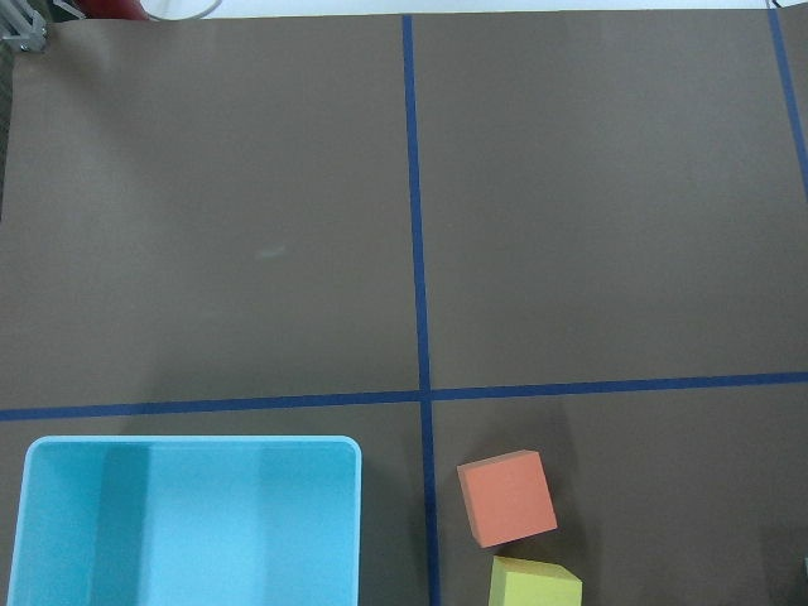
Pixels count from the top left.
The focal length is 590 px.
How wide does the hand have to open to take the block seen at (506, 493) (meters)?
0.068m
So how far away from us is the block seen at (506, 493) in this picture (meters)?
0.471m
